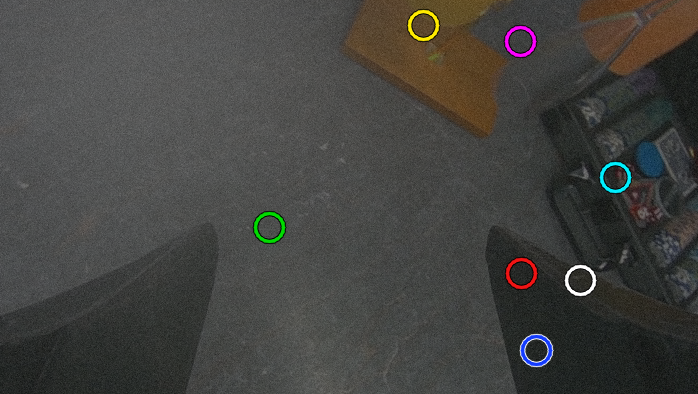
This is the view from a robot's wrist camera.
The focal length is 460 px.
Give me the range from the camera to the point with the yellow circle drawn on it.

21.7 inches

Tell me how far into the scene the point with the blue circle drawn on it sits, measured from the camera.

4.2 inches

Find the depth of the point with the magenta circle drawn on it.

25.5 inches

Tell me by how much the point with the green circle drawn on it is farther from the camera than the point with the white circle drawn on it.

13.9 inches

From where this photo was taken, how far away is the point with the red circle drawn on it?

4.6 inches

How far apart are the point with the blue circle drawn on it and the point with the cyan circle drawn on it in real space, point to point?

23.0 inches

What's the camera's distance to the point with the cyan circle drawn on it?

23.6 inches

